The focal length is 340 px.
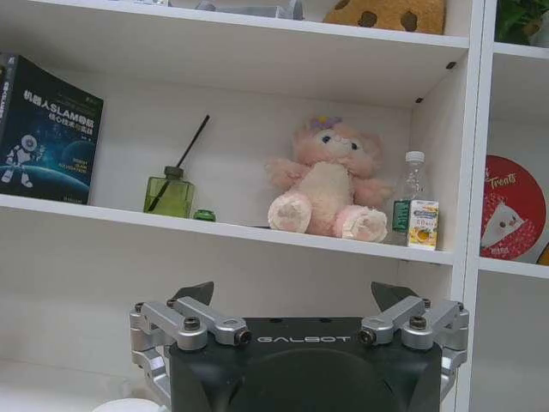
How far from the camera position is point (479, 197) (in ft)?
1.619

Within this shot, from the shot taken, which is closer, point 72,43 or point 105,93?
point 72,43

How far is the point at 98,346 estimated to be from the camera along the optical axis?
71.1cm

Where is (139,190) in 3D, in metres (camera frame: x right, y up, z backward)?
(-0.298, 0.046, -0.740)

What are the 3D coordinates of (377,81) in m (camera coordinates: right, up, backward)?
(0.197, 0.249, -0.648)

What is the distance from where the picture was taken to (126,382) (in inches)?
25.91

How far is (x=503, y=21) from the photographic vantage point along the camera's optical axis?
2.022 ft

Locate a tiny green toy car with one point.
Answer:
[203,216]

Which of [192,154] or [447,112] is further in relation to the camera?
[192,154]

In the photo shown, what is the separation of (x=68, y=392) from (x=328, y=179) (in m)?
0.614

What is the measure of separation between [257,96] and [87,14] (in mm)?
345

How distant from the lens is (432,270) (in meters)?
0.547

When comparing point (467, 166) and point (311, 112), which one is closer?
point (467, 166)

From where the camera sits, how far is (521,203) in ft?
2.126

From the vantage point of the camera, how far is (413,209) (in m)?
0.529

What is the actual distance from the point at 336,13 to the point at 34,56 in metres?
0.637

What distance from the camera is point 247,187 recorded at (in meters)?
0.738

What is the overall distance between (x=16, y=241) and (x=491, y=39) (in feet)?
3.201
